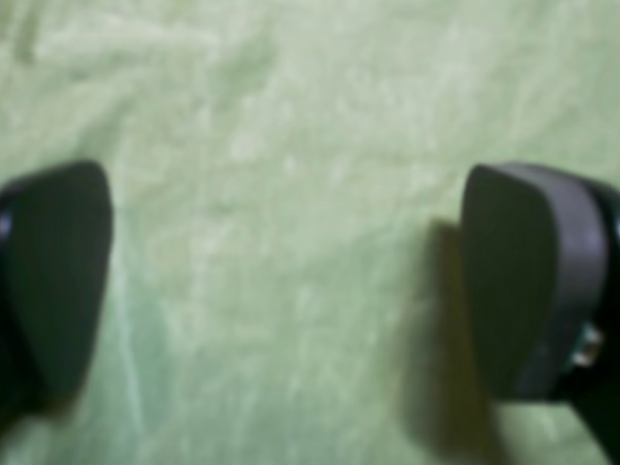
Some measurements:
- Can you tell how far point column 185, row 344 is from the camera (centimeters)? No need to be exact. Leave out the unit.
= 12
- Pick the farther one: point column 509, row 219 or point column 457, row 354.
= point column 457, row 354
- As seen in the photo, which lies farther from the camera: point column 11, row 358 or point column 437, row 351?
= point column 437, row 351
- Taking 9 centimetres as the threshold, is point column 334, row 128 beyond it from the camera? (Y/N)
= Y.
- Depth of point column 19, row 161 from the viewer (centimeters)? No need to be exact. Leave out the unit.
= 12
- I'm wondering how far point column 334, row 128 is from point column 509, row 219. Answer in centimeters. No need to be exact. Leave out the unit.
= 6
- What's the 3D distance point column 19, row 161 to point column 457, row 354 (centimeters)? No need to be exact. Leave out the unit.
= 11
